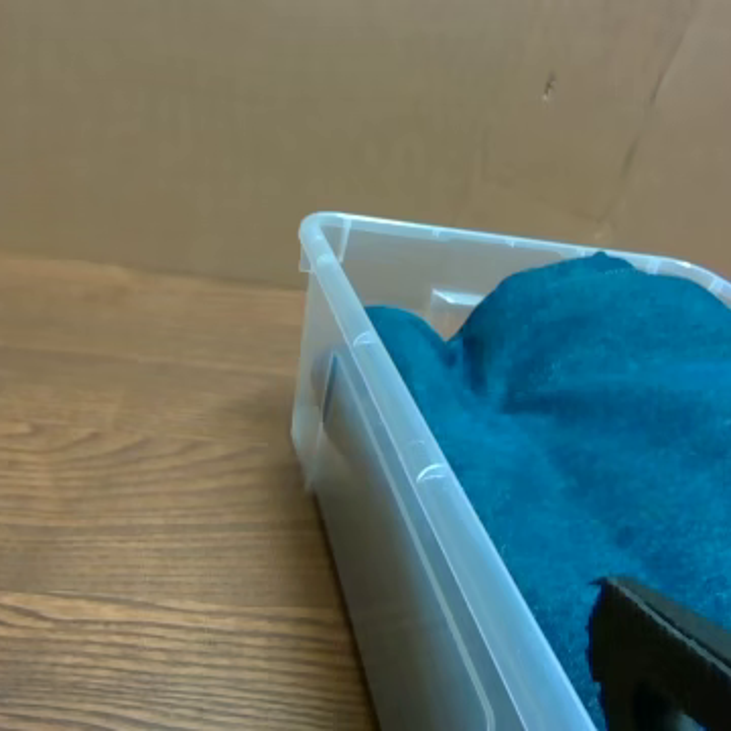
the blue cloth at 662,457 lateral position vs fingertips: 5.8in to the right
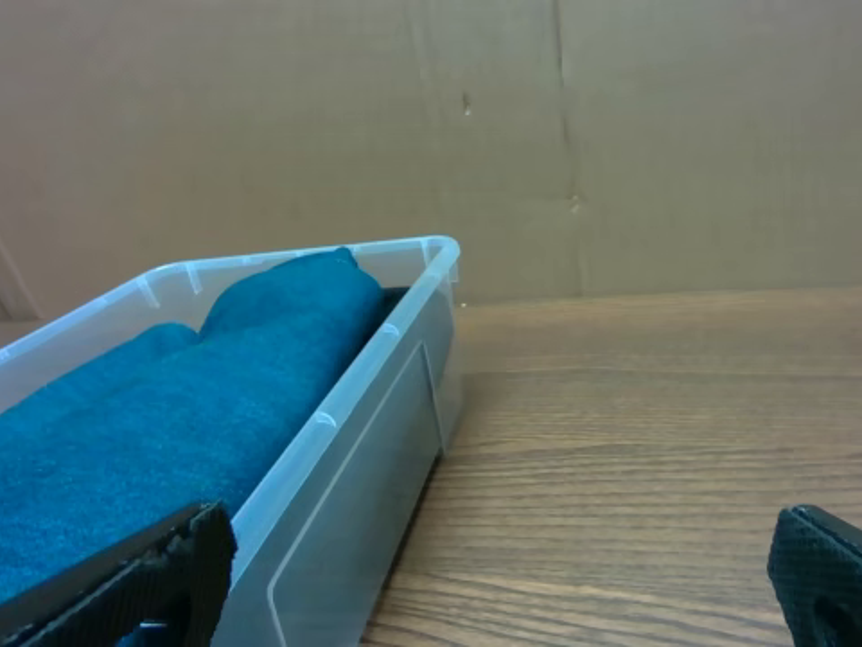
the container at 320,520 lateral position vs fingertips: 3.0in to the left
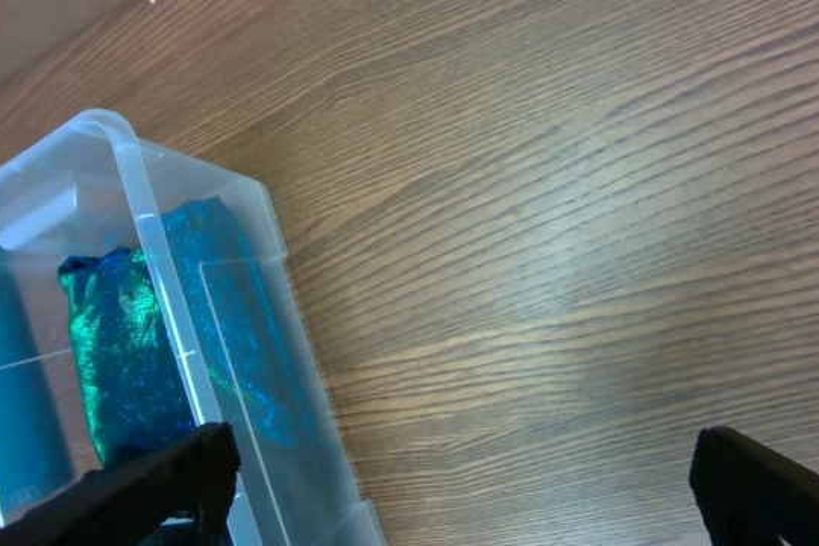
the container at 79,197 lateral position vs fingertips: 10.9in to the left
